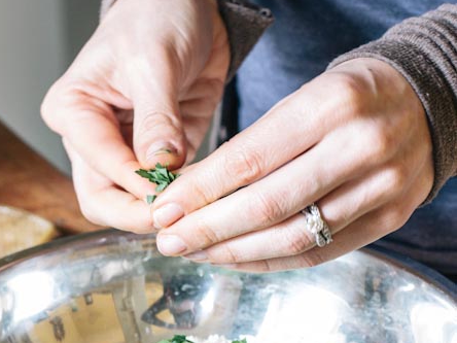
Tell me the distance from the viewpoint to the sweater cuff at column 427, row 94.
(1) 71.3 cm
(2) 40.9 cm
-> 1
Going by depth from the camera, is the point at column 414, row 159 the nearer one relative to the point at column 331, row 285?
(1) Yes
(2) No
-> 1
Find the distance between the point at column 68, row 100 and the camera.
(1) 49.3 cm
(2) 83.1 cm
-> 2
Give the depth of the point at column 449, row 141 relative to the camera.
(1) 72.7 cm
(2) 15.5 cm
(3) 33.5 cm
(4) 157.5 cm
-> 1
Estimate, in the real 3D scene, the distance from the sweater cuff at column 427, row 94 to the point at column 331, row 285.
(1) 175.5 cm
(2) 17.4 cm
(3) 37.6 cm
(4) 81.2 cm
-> 2
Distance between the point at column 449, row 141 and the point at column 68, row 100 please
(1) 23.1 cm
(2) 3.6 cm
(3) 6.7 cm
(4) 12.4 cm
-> 1
